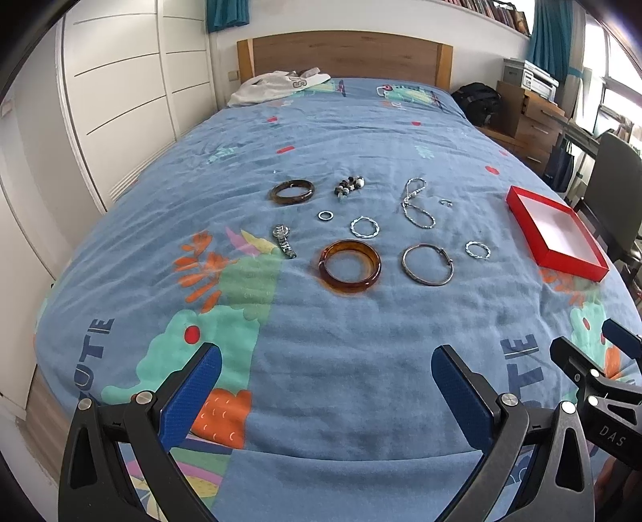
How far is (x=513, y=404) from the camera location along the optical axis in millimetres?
55

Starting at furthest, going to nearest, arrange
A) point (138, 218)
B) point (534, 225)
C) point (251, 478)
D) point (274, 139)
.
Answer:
point (274, 139) → point (138, 218) → point (534, 225) → point (251, 478)

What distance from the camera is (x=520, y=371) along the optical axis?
19.2 cm

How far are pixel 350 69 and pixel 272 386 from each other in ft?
6.117

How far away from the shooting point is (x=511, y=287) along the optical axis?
25.9 centimetres

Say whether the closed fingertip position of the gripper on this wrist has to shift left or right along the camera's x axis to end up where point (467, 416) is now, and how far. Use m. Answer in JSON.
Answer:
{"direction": "right", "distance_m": 0.051}

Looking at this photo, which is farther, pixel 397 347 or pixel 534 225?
pixel 534 225

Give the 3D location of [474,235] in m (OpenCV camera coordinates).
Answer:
(0.226, -0.058, 0.322)

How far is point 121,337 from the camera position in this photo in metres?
0.231

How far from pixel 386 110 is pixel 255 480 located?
1166mm

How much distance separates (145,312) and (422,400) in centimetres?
33.7

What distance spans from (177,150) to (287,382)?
842 millimetres

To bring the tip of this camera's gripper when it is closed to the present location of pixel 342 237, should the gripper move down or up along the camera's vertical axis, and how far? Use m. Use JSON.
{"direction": "up", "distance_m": 0.083}

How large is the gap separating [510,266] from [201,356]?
0.370 meters

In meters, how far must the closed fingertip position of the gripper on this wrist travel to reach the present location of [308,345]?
0.107

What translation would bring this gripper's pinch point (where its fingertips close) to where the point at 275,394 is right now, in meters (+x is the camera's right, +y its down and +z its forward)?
(-0.045, 0.073, 0.070)

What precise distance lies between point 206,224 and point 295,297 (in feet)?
0.667

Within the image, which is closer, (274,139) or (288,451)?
(288,451)

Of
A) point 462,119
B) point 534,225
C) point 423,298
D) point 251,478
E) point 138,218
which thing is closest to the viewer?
point 251,478

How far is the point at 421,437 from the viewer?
168 mm

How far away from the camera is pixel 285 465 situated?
6.18 inches

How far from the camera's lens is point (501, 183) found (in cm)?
45.8

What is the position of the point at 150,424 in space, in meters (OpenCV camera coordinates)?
(-0.052, 0.045, 0.049)

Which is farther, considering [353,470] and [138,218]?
[138,218]

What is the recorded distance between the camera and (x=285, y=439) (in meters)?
0.173

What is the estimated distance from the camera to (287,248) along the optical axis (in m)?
0.317

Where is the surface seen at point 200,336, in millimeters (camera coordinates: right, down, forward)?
(-138, 69, 241)
